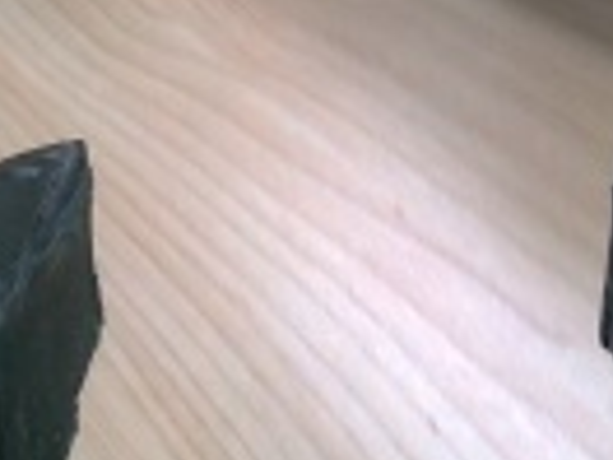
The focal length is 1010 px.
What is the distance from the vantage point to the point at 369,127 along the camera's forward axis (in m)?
0.267

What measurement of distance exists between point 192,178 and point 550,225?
9.5 cm

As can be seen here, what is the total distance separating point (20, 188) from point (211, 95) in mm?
202

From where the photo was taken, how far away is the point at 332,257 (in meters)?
0.248

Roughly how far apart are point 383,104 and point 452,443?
9.5cm

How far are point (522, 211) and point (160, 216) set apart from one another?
3.69 inches

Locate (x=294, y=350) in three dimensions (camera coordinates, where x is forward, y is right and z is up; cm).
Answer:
(23.8, -0.3, -2.8)

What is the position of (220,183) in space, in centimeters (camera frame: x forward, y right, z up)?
(26.9, -2.3, 1.3)

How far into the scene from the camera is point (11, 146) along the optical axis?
0.296 metres

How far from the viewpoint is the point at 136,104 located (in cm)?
29.2

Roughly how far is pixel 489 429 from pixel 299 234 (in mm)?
69

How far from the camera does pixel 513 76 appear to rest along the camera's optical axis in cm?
26.4

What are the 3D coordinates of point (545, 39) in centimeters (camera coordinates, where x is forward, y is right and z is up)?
(26.9, 6.4, 5.1)

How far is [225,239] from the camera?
0.260 metres

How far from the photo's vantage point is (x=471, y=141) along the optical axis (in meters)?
0.257

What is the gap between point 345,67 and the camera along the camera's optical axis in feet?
0.920

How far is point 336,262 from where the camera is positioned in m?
0.248
